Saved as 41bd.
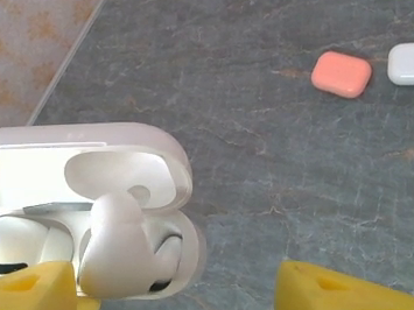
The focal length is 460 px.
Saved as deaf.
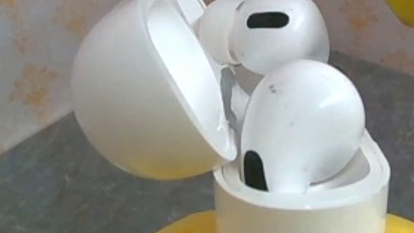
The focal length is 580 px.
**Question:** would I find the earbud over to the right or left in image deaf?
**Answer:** Right

